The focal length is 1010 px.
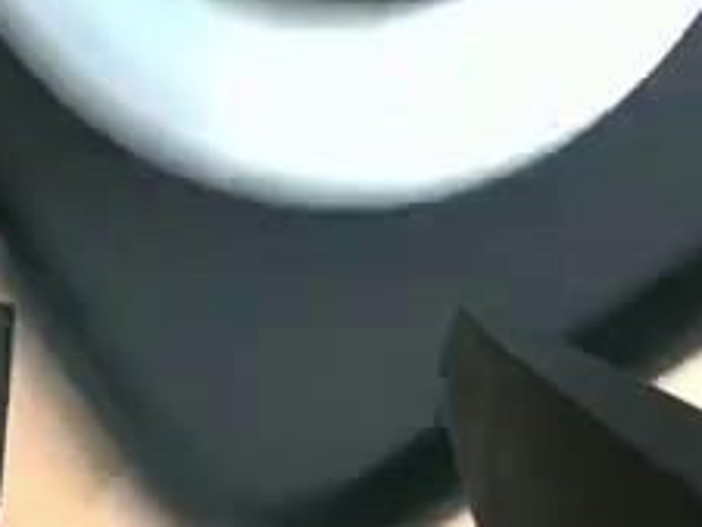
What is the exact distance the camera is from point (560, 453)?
8.7 centimetres

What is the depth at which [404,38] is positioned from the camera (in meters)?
0.334

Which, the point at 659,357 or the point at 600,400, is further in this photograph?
the point at 659,357

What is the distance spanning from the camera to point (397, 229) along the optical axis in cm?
35.2

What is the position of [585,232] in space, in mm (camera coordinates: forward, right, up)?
(371, 78, 12)

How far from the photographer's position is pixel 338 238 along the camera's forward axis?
347 mm

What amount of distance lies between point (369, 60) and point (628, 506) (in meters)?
0.268

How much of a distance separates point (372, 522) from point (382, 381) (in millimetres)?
47

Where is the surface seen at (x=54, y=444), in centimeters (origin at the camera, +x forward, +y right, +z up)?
(33.1, -9.8, -6.0)

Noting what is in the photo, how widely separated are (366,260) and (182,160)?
0.235 feet

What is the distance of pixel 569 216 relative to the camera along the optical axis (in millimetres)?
369

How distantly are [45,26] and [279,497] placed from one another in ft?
0.578

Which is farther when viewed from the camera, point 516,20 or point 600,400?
point 516,20

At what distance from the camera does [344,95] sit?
332 millimetres

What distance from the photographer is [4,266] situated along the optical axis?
313 millimetres

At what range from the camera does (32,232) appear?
318 mm

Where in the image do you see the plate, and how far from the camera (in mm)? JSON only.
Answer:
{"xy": [413, 98], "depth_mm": 334}
